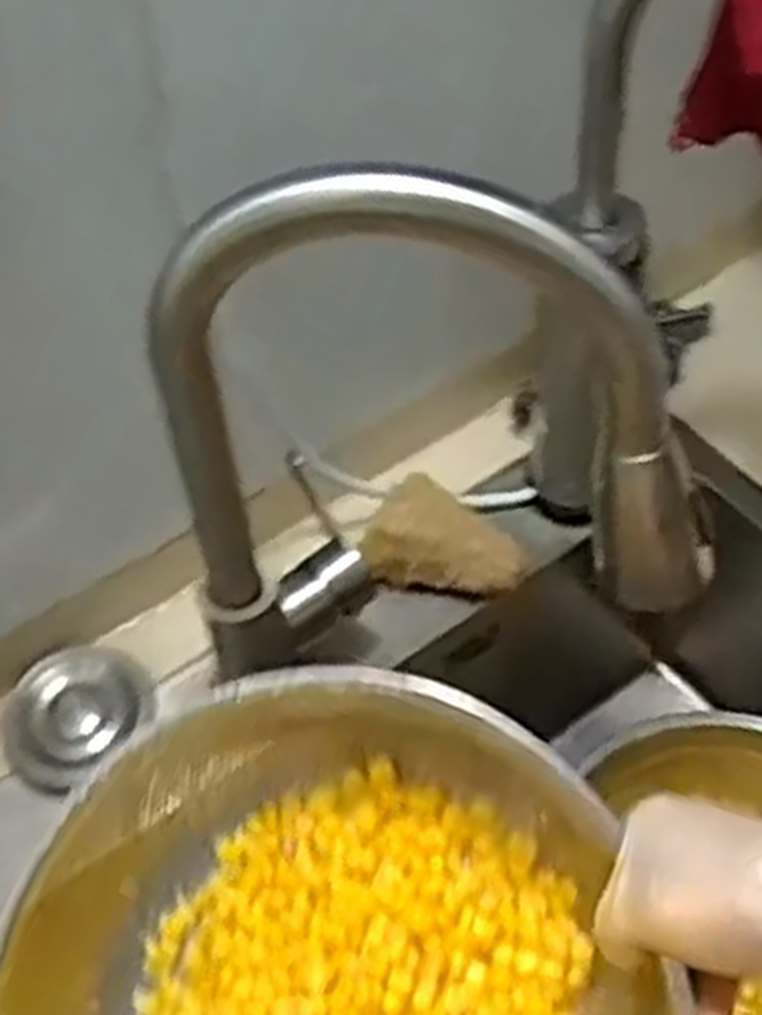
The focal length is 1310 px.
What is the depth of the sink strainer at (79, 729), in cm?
74.4
